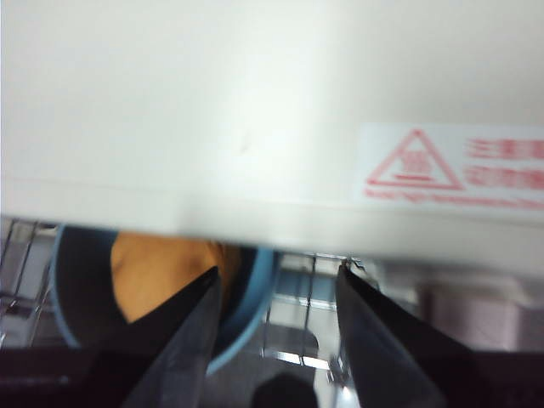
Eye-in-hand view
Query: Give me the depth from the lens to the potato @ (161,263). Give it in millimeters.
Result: 177 millimeters
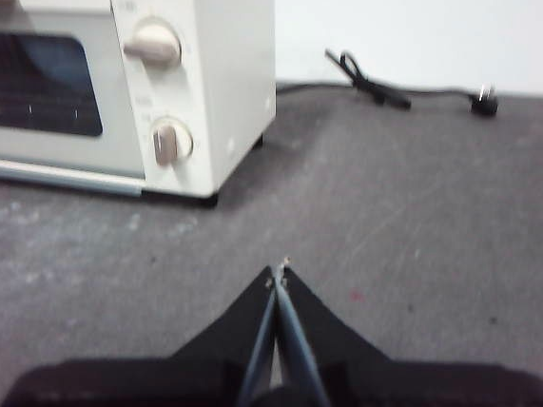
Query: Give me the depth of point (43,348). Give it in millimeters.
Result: 270 millimeters
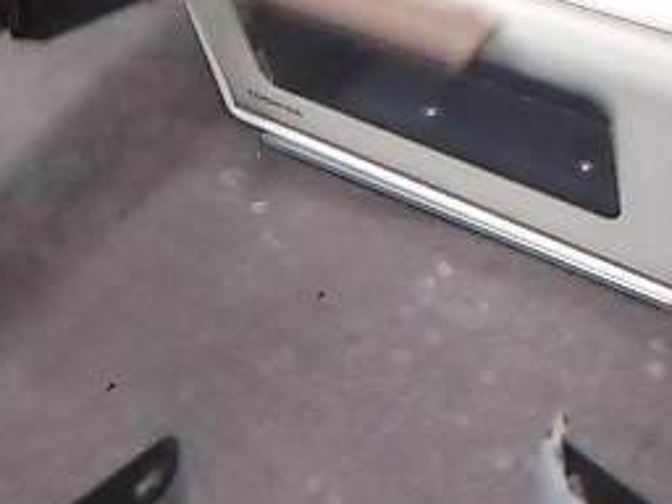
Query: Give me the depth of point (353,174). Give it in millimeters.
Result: 671 millimeters
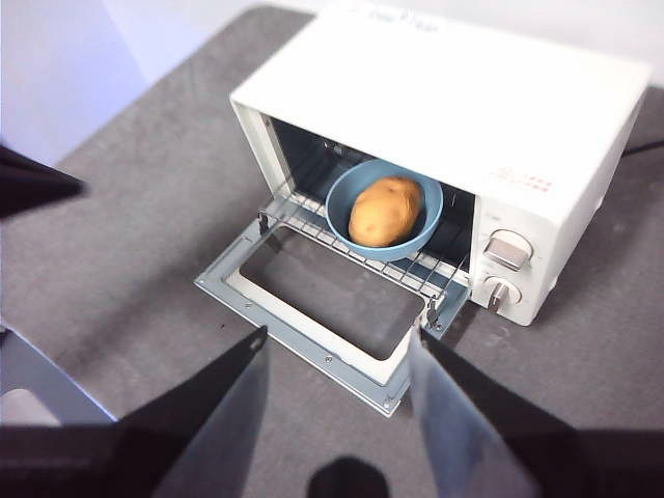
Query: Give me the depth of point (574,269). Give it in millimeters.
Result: 543 millimeters
